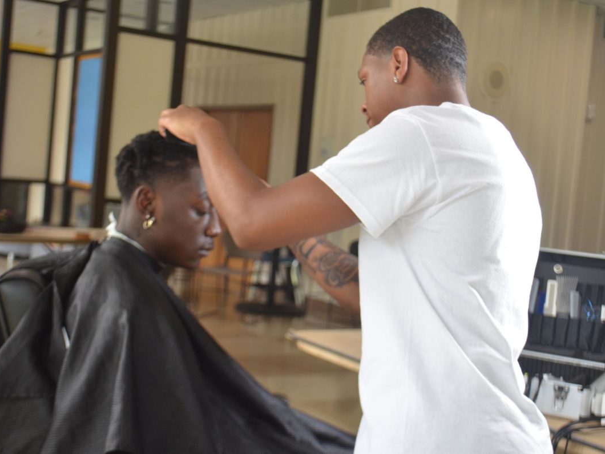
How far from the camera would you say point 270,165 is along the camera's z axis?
7.83 meters

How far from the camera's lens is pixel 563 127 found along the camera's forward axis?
24.2 ft

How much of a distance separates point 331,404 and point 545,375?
255 cm

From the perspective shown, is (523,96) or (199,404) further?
(523,96)

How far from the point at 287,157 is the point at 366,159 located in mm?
6553

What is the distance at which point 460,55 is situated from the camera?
3.72 feet

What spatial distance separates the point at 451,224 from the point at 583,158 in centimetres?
711

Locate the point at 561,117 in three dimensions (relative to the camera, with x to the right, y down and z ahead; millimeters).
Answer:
(2444, -1030, 7338)

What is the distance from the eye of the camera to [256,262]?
822cm

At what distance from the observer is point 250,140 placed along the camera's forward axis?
812 cm

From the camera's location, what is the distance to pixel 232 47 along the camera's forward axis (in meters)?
6.58

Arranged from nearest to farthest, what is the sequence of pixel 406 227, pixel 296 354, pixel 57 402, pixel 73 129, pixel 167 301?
pixel 406 227 < pixel 57 402 < pixel 167 301 < pixel 296 354 < pixel 73 129

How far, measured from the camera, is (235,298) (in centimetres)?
760

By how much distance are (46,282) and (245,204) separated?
70 centimetres

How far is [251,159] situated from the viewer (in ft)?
26.7

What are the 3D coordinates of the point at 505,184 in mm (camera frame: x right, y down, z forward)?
(269, -56, 1028)

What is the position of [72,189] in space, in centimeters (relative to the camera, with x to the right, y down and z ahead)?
(-195, -32, 653)

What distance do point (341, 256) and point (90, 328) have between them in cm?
50

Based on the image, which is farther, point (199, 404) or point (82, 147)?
point (82, 147)

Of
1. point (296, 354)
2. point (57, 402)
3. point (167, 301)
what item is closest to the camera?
point (57, 402)

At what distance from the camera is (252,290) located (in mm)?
7938

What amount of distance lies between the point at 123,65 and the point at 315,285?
2.99 metres
